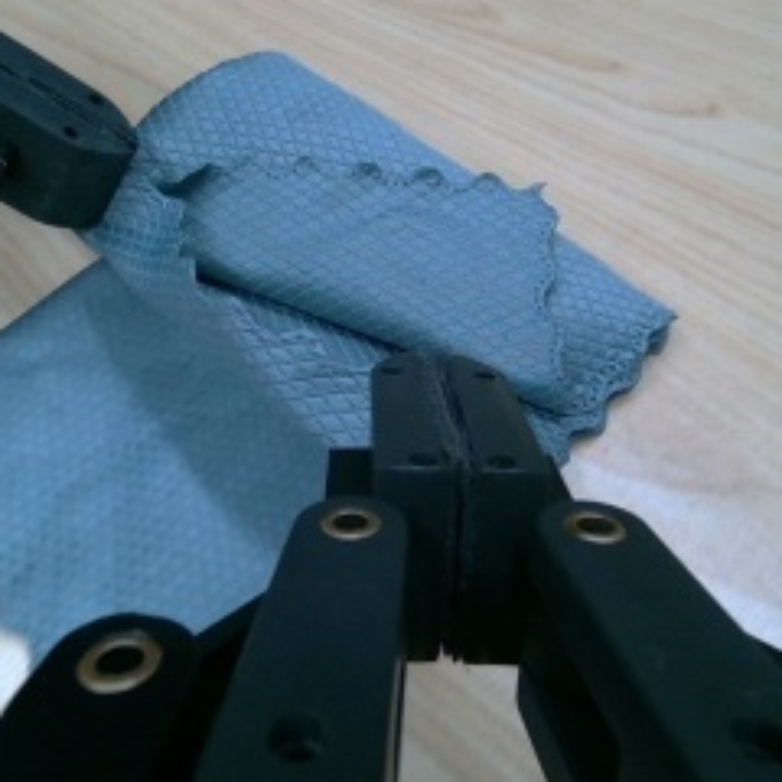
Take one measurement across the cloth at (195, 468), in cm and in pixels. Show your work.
True span ≈ 13.2 cm
Edges: (33, 648), (464, 173)
Apparent span = √((464 - 33)² + (648 - 173)²) = 641 px
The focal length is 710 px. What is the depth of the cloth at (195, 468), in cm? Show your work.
Depth = focal length · true span / apparent span = 710 · 13.2 / 641 = 14.6 cm
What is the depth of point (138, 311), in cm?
17.8
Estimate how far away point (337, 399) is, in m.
0.128
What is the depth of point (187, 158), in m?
0.157
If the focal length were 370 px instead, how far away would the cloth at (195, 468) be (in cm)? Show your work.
Depth = focal length · true span / apparent span = 370 · 13.2 / 641 = 7.6 cm
